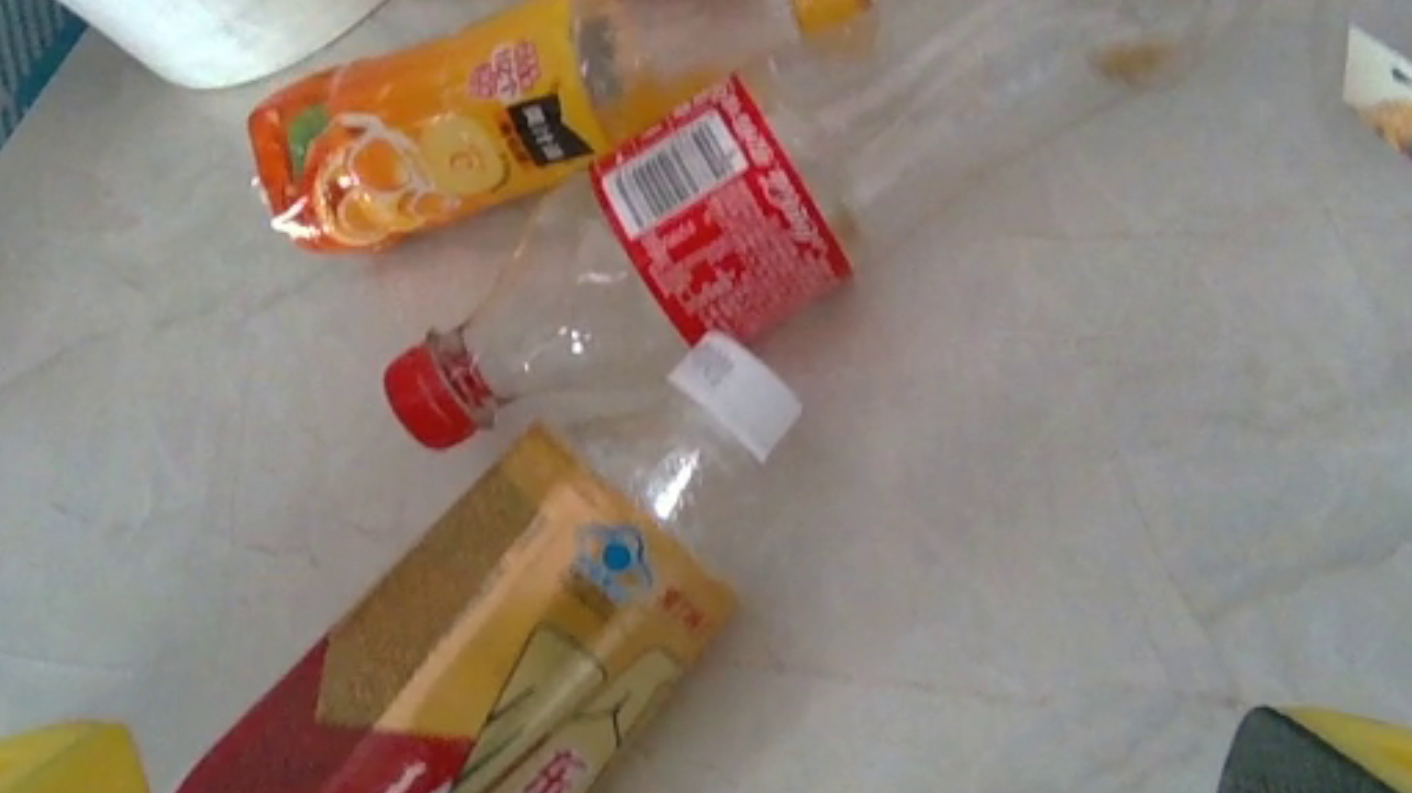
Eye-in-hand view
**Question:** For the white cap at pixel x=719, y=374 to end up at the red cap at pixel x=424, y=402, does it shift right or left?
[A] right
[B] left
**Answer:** [B]

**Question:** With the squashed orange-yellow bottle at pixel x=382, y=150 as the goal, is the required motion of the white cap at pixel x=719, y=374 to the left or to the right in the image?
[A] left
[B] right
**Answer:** [A]

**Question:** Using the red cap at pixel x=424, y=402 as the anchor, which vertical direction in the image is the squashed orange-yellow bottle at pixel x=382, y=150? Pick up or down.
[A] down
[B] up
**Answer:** [B]

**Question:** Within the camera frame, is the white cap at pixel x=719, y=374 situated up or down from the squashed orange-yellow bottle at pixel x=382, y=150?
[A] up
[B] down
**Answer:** [B]

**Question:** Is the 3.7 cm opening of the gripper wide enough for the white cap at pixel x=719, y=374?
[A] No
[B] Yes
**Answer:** [B]

